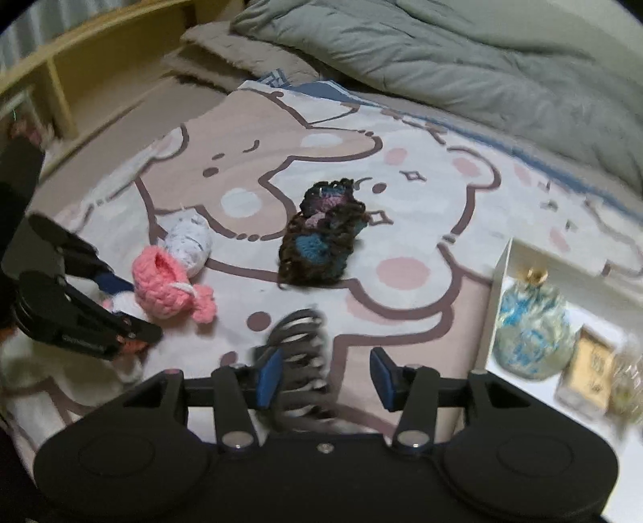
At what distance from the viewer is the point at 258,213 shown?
1.107ft

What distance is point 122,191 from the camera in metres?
0.372

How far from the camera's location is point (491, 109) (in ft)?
1.662

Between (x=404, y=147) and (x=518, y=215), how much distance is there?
0.193 metres

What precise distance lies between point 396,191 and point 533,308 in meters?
0.210

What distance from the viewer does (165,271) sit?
22.3 centimetres

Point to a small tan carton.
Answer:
(588, 368)

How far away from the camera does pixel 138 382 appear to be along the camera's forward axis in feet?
0.703

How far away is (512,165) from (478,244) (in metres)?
0.218

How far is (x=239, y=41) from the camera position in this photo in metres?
0.541

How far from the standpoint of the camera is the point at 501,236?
0.311 meters

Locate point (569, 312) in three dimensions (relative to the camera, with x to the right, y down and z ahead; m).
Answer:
(0.258, 0.036, 0.242)

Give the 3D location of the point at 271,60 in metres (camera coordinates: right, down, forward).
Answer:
(-0.135, -0.514, 0.559)

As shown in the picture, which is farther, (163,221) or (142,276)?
(163,221)

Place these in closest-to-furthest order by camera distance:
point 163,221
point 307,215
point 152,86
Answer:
point 307,215 → point 163,221 → point 152,86

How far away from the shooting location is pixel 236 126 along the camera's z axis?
1.529 feet

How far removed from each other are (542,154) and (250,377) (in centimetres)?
65.2

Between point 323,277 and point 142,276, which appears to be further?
point 323,277
